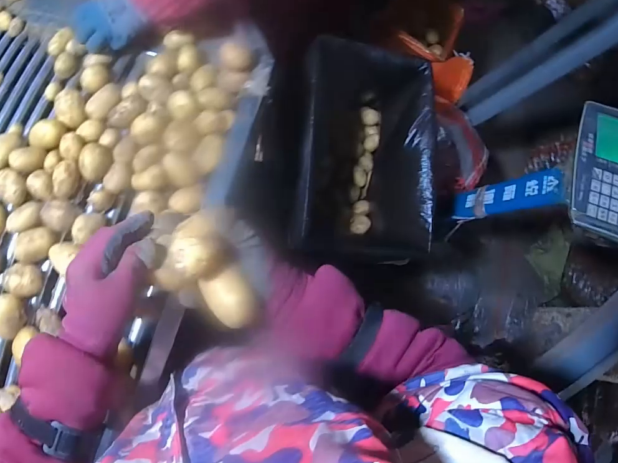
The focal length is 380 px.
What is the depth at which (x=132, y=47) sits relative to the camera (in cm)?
52.4

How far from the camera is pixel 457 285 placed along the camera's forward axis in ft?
4.950

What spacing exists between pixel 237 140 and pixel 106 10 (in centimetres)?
27.6

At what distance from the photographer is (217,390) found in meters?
0.270

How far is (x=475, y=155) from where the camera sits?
0.977m

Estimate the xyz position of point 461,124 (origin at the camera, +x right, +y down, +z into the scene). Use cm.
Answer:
(41.7, -27.4, 94.1)

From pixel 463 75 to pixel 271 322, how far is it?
2.856ft

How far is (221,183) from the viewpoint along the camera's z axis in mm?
469

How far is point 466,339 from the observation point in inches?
58.56

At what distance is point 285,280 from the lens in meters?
0.391

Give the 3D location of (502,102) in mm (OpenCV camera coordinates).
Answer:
(562, -344, 941)

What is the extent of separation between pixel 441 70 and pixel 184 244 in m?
0.860

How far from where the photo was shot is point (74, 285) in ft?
0.953

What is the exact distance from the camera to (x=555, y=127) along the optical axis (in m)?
1.524

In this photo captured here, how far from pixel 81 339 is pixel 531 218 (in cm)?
161.8

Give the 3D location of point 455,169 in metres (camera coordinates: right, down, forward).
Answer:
(0.407, -0.161, 0.986)
